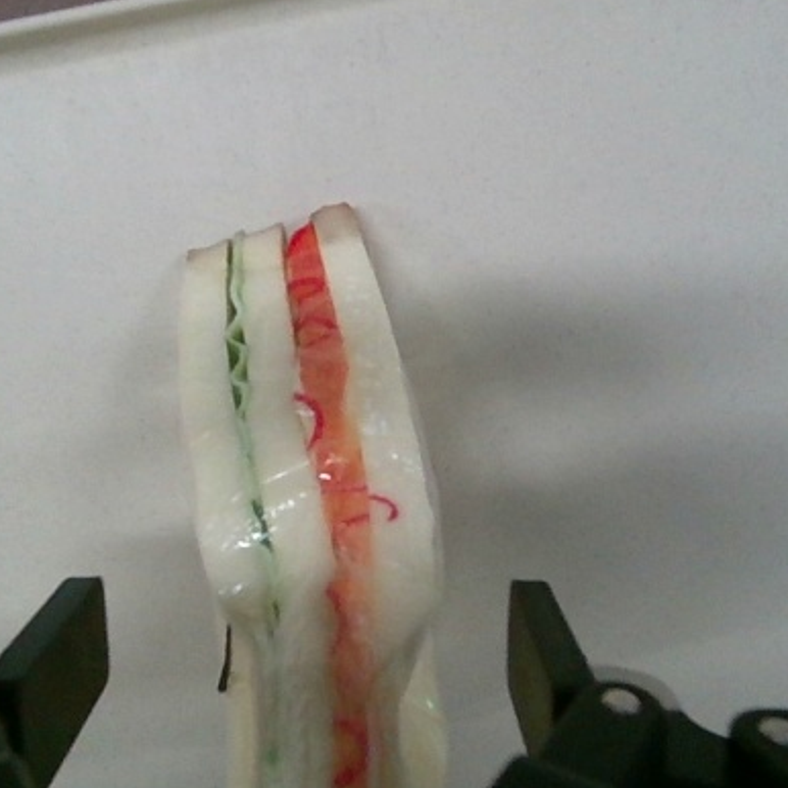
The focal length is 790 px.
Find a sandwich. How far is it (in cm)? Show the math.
Pixel: (313, 503)
Opposite edges: (197, 536), (435, 509)
Size in pixels = √((435 − 197)² + (536 − 509)²) = 240 px
True size ≈ 4.7 cm
Distance from the camera = focal length × true size ÷ size in pixels = 790 × 4.7 ÷ 240 = 15.5 cm
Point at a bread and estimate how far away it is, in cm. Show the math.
Pixel: (301, 621)
Opposite edges: (197, 536), (434, 509)
Size in pixels = √((434 − 197)² + (536 − 509)²) = 239 px
True size ≈ 4.7 cm
Distance from the camera = focal length × true size ÷ size in pixels = 790 × 4.7 ÷ 239 = 15.5 cm
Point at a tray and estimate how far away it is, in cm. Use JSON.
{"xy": [695, 254], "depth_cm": 22.1}
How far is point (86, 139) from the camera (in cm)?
20.7
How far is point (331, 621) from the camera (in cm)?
14.8
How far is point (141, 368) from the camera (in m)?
0.22
